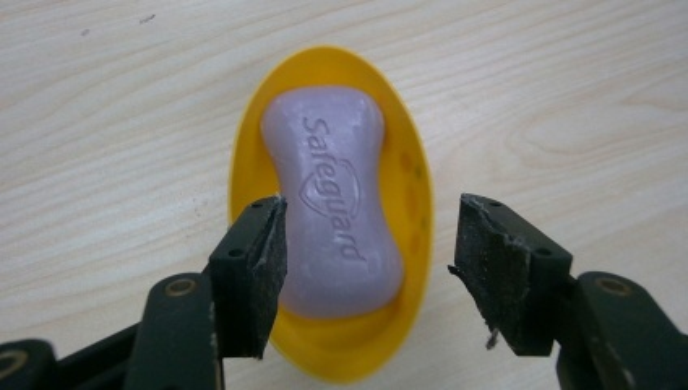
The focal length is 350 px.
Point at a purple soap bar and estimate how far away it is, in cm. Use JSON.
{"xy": [323, 125], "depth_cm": 13.6}
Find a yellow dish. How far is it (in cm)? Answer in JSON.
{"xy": [339, 348], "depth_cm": 13.4}
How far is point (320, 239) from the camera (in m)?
0.13
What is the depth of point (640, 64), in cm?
22.5
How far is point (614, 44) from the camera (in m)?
0.23
